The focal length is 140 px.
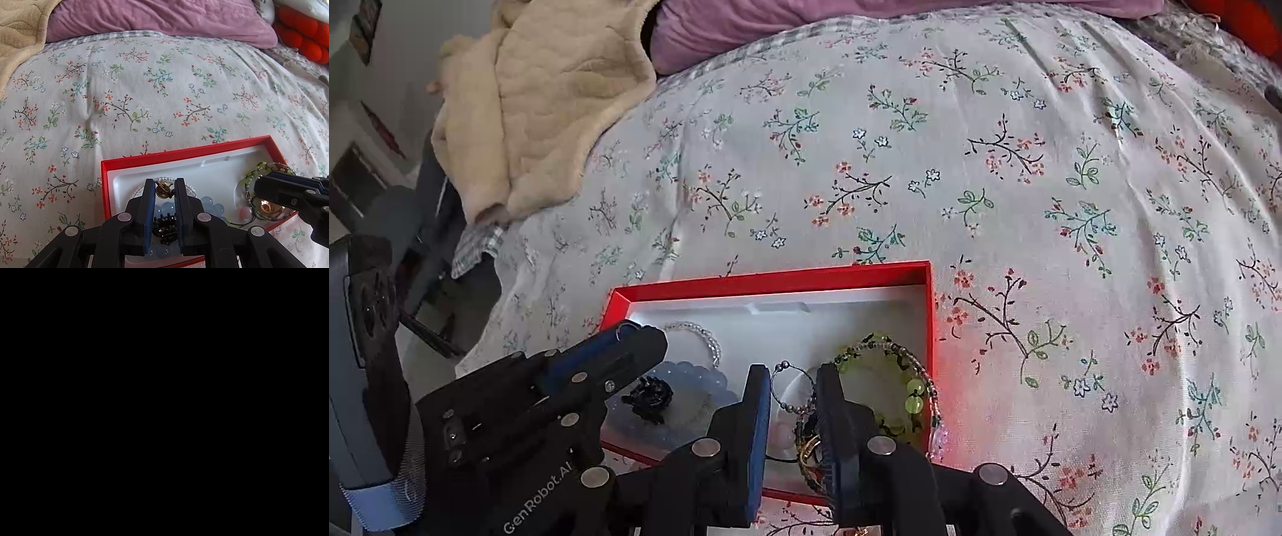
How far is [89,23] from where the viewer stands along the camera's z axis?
0.370m

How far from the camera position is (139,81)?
10.02 inches

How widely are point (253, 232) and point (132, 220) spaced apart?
59 millimetres

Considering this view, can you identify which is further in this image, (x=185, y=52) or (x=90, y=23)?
(x=90, y=23)

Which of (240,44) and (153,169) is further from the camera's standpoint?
(240,44)

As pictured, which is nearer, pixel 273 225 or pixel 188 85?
pixel 273 225

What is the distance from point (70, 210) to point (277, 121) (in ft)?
1.103

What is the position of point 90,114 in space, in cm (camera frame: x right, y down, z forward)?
(-10.5, -2.8, 22.6)

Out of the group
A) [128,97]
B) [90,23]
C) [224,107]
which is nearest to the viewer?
[128,97]

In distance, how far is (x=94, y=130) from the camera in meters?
0.213

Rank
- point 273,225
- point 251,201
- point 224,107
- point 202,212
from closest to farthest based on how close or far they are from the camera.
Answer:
point 202,212 → point 273,225 → point 251,201 → point 224,107

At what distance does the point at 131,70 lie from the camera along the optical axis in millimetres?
258

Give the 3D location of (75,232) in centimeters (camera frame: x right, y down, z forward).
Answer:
(-4.2, 4.6, 6.3)

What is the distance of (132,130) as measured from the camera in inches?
8.77

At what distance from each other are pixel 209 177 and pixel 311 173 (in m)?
0.201

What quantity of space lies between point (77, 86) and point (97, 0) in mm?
326

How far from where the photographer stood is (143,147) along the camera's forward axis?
0.208m

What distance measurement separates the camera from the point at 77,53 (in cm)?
27.9

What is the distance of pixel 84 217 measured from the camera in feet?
0.478

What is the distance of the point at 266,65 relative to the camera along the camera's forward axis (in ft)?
1.127

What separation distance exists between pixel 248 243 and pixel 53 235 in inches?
6.78

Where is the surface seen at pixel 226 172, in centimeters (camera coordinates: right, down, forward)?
(6.2, 3.8, 16.0)

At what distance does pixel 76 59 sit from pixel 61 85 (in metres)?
0.065
